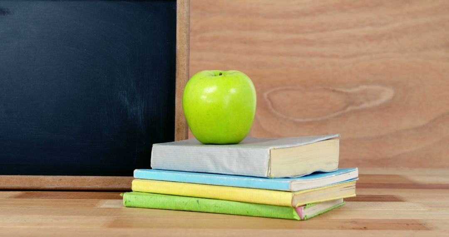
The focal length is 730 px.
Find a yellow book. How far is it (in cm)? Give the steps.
Pixel: (247, 191)
Edges: (132, 188), (354, 195)
Size in the image = sqrt((354 - 132)^2 + (195 - 188)^2) = 222 px
Physical size ≈ 21.7 cm
Depth = focal length * physical size / size in the image = 730 * 21.7 / 222 = 71.4 cm
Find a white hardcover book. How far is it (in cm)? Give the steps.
Pixel: (250, 156)
Edges: (152, 158), (338, 154)
Size in the image = sqrt((338 - 152)^2 + (158 - 154)^2) = 186 px
Physical size ≈ 18.5 cm
Depth = focal length * physical size / size in the image = 730 * 18.5 / 186 = 72.6 cm
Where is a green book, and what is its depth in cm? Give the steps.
Pixel: (225, 206)
Edges: (123, 201), (342, 204)
Size in the image = sqrt((342 - 123)^2 + (204 - 201)^2) = 219 px
Physical size ≈ 21.4 cm
Depth = focal length * physical size / size in the image = 730 * 21.4 / 219 = 71.3 cm
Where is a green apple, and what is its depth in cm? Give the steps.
Pixel: (220, 106)
Edges: (217, 70), (222, 143)
Size in the image = sqrt((222 - 217)^2 + (143 - 70)^2) = 73 px
Physical size ≈ 7.7 cm
Depth = focal length * physical size / size in the image = 730 * 7.7 / 73 = 77.0 cm
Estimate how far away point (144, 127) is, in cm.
86.3
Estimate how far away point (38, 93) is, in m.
0.859
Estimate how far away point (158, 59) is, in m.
0.865
